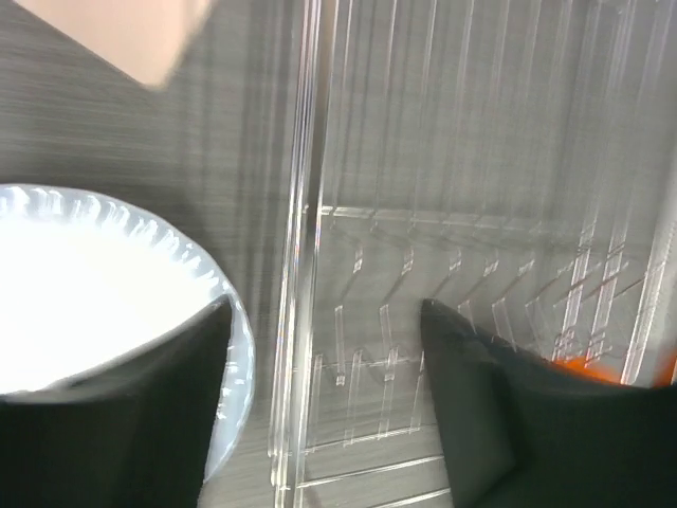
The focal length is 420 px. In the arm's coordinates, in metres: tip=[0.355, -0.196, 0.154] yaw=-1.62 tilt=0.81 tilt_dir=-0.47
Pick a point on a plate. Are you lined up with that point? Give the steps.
Plate: at (85, 275)
Going straight down, the gripper lands at: (247, 254)
Error right in the image ≈ -0.091 m
Error up in the image ≈ -0.003 m
Image right, in the arm's axes = (cos(yaw), sin(yaw)) = (cos(-1.62), sin(-1.62)) = (-0.049, -0.999)
Image up, in the arm's axes = (-sin(yaw), cos(yaw)) = (0.999, -0.049)
Move = error right * image right + error up * image up = -0.091 * (-0.049, -0.999) + (-0.003) * (0.999, -0.049) = (0.001, 0.091) m
New position = tip + move = (0.355, -0.196) + (0.001, 0.091) = (0.356, -0.105) m
Distance to move = sqrt(0.001^2 + 0.091^2) = 0.091 m
Lined up (within 0.02 m)? 0.091 >= 0.02, so no
